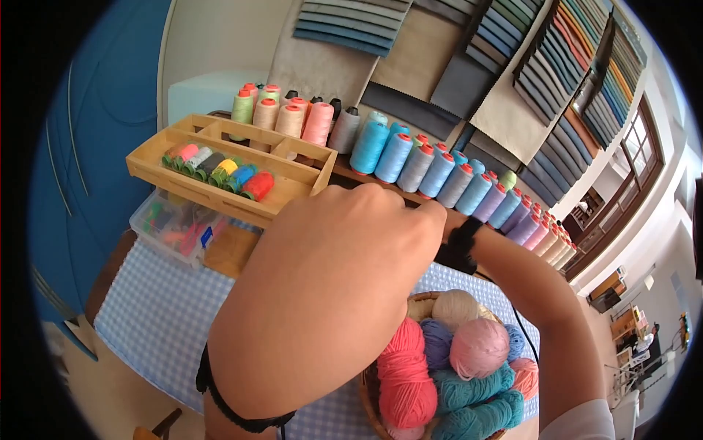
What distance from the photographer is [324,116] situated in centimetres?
38.4

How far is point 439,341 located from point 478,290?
0.984 feet

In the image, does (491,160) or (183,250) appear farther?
(491,160)

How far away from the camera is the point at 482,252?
0.881ft

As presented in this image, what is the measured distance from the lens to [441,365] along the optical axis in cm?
23.9

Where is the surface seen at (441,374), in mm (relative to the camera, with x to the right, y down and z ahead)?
(89, 176, 222)

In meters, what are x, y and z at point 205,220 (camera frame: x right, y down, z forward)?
(-0.254, -0.015, 0.287)

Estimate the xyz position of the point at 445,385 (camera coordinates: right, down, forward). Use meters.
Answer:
(0.091, 0.181, 0.205)

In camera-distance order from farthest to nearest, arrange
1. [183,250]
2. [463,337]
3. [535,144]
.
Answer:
[535,144]
[183,250]
[463,337]

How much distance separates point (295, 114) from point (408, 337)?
14.62 inches

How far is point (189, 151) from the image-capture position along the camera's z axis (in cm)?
22.3

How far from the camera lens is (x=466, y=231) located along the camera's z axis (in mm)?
302

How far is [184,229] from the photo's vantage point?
0.281 meters

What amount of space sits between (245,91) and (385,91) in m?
0.303

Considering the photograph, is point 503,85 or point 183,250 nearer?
point 183,250

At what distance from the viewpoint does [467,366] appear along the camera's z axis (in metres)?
0.203

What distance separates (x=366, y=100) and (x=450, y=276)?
455 millimetres

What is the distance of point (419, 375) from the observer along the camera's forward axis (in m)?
0.205

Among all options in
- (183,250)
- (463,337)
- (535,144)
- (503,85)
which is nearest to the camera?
(463,337)

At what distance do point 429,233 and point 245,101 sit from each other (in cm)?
44.4

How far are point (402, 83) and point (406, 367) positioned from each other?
1.678 ft

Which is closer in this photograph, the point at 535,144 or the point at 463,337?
the point at 463,337

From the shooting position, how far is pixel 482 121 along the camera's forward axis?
0.424m
